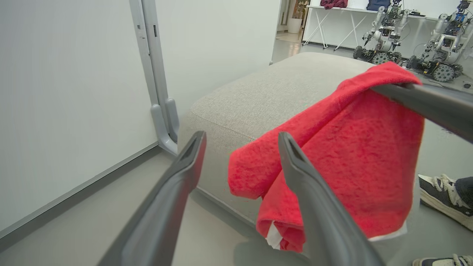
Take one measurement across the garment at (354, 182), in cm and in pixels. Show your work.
Actual size ≈ 13.2 cm
Edges: (307, 108), (387, 233)
Apparent size = sqrt((387 - 307)^2 + (233 - 108)^2) = 148 px
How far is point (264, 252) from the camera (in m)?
0.488
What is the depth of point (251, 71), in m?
1.195
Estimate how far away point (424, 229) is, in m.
0.560
